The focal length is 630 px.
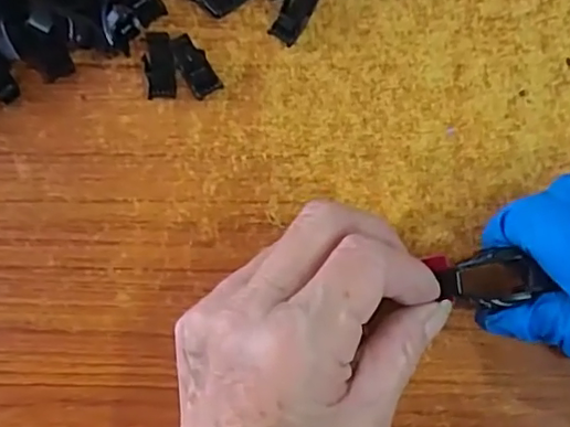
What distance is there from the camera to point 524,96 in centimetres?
26.2

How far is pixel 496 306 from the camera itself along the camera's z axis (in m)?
0.220

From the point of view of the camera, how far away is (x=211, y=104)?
0.275 metres

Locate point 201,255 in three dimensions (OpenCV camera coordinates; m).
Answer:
(-0.034, 0.018, 0.268)

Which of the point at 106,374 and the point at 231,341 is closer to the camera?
the point at 231,341

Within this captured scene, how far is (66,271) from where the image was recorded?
0.890 ft

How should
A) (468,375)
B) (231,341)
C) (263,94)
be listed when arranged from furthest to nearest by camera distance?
(263,94) > (468,375) > (231,341)

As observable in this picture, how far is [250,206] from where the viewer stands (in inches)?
10.56

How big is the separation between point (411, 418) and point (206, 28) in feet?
0.607

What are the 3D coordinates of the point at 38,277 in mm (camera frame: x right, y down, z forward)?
(-101, 27, 272)

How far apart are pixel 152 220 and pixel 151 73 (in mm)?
61

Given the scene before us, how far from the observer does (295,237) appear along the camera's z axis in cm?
21.9

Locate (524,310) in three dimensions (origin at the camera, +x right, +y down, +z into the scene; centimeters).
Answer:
(8.6, 3.5, 21.7)

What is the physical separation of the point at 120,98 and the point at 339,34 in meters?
0.096

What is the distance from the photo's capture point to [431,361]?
25.0 cm

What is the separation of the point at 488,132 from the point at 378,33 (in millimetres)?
63

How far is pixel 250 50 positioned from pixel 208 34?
0.019 meters

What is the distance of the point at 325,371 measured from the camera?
189 millimetres

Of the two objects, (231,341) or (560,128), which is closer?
(231,341)

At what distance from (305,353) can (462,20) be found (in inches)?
6.47

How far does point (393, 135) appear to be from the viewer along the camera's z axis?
0.266 meters

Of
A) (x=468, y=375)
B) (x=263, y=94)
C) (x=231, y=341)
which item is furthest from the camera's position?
(x=263, y=94)

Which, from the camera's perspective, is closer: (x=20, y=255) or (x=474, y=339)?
(x=474, y=339)
